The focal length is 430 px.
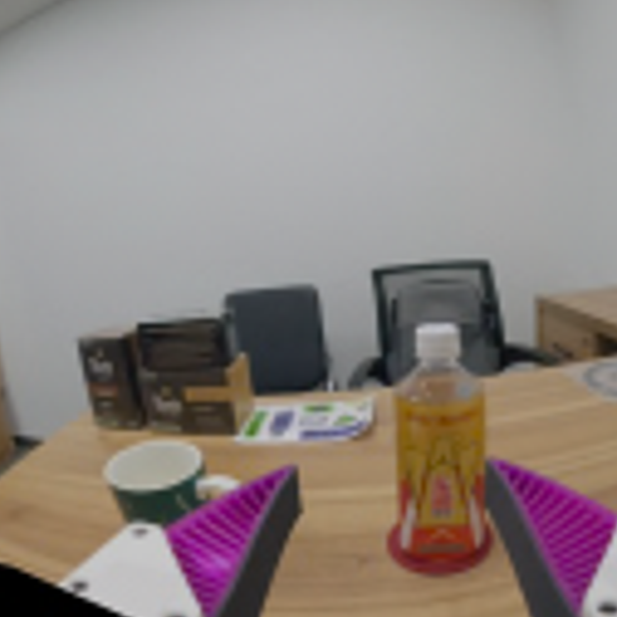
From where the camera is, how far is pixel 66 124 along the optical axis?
5.554 feet

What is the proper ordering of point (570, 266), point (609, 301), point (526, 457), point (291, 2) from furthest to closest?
point (570, 266) > point (291, 2) > point (609, 301) > point (526, 457)

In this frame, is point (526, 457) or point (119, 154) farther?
point (119, 154)

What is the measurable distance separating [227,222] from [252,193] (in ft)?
0.516

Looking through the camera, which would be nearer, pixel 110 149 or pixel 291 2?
pixel 291 2

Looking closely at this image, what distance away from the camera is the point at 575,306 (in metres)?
1.135

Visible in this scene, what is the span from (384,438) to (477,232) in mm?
1406

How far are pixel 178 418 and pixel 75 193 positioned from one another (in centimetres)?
164.4

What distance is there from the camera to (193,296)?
5.925 ft

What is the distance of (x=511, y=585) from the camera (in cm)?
23.6

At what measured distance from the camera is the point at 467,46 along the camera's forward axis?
1545 millimetres

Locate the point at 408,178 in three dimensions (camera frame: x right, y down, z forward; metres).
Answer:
(0.400, -0.537, 1.673)

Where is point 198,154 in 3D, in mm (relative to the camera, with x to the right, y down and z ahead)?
(-490, -641, 1699)

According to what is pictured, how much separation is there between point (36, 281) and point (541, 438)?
7.226 feet

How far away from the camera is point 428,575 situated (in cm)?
27.1

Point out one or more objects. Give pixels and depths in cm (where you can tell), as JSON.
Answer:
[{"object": "clear plastic bottle", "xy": [438, 443]}, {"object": "pale cup", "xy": [154, 477], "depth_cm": 35.0}]

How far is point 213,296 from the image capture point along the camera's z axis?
5.910 ft

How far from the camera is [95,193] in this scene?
68.78 inches
